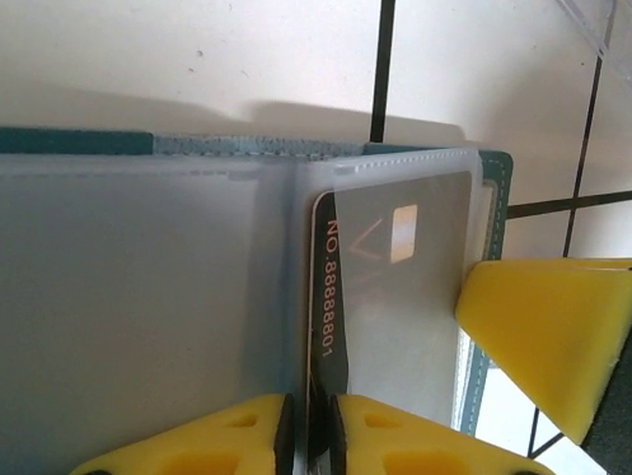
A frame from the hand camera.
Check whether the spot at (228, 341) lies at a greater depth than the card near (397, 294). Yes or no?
No.

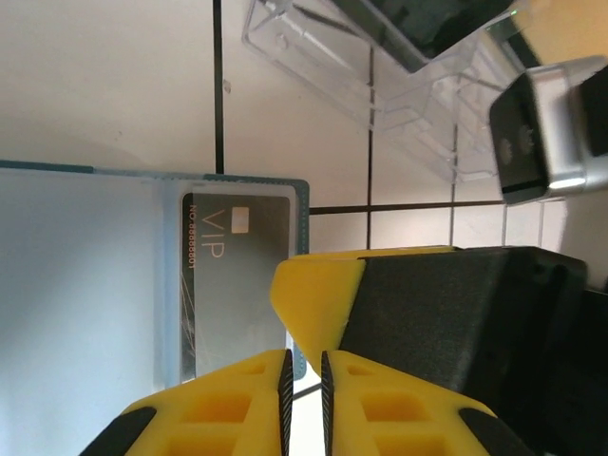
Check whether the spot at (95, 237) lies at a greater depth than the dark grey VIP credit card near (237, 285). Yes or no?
No.

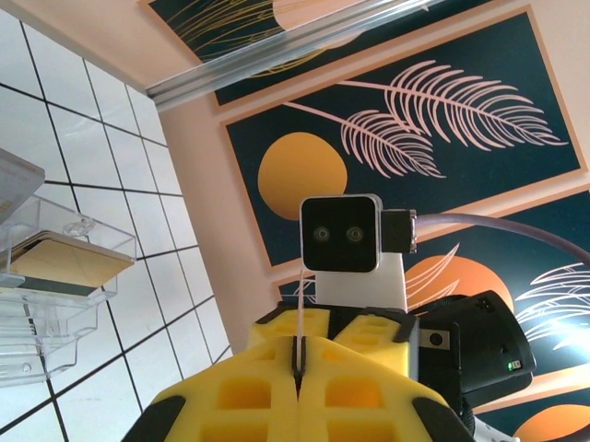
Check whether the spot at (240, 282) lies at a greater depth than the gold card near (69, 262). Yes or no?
Yes.

